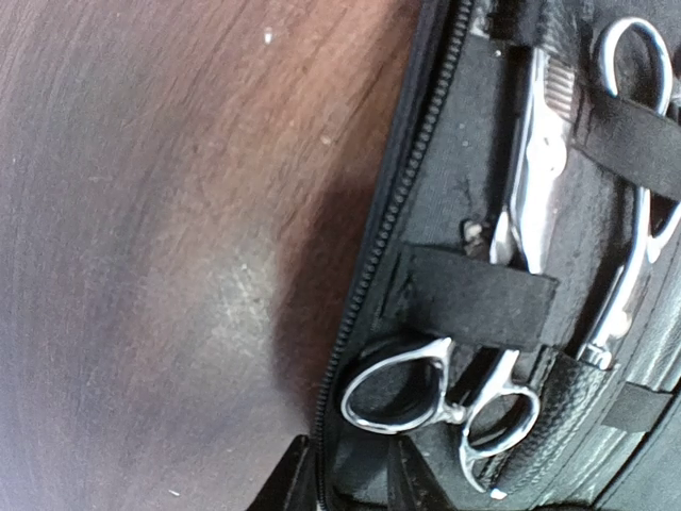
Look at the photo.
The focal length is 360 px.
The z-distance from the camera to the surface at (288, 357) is 9.3 cm.
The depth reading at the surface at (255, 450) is 10.4 cm.
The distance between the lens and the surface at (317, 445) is 9.2 cm.
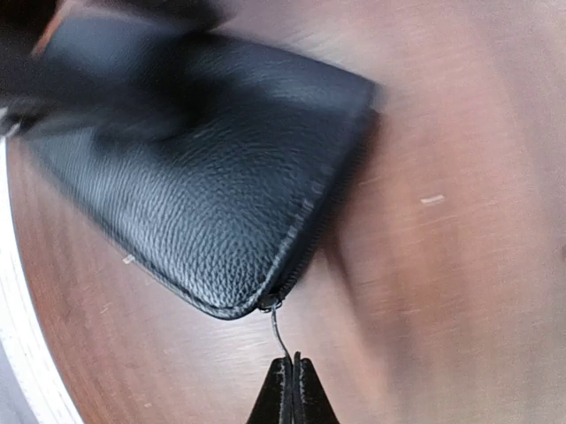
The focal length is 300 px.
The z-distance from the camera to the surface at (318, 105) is 10.5 cm.
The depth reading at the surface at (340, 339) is 12.9 cm.
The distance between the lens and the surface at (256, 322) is 13.8 cm.
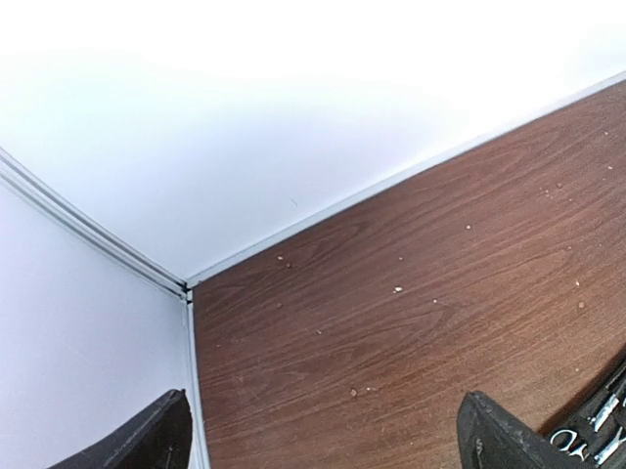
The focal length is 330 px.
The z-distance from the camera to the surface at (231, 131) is 43.1 cm.
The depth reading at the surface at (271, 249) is 58.2 cm.
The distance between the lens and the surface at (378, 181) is 56.1 cm.
